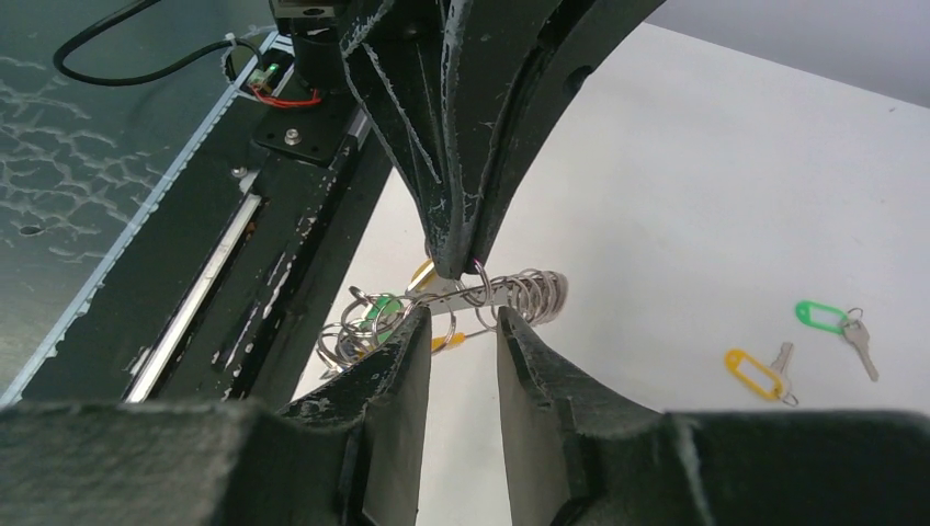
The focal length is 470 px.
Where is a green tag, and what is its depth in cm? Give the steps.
Pixel: (812, 311)
Edges: (796, 310), (841, 322)
Size in the image = √((841 − 796)² + (322 − 310)²) = 47 px
Real size ≈ 4.2 cm
Depth = focal length × real size / size in the image = 470 × 4.2 / 47 = 42.0 cm
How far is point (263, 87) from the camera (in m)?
0.434
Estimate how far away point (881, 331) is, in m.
0.414
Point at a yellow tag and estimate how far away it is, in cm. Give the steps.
Pixel: (760, 378)
Edges: (727, 353), (781, 394)
Size in the image = √((781 − 727)² + (394 − 353)²) = 68 px
Real size ≈ 5.1 cm
Depth = focal length × real size / size in the image = 470 × 5.1 / 68 = 35.2 cm
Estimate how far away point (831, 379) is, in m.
0.385
